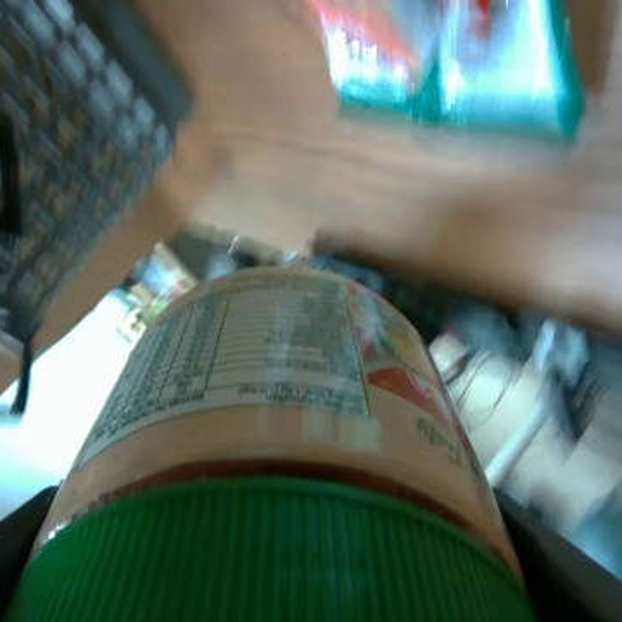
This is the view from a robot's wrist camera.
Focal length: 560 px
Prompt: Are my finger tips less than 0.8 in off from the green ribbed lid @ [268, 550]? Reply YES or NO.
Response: NO.

